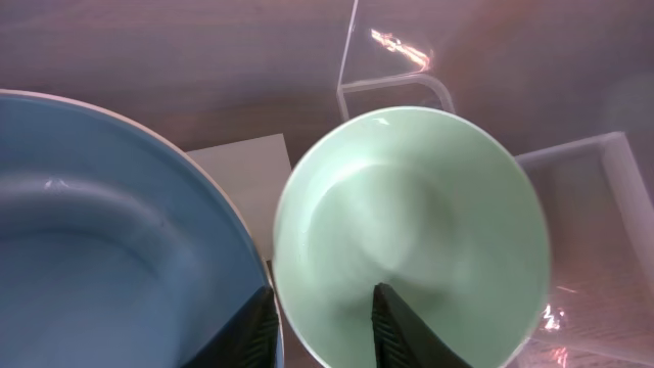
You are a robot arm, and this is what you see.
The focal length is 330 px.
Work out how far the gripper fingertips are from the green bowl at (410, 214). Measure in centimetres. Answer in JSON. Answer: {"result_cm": 10.2}
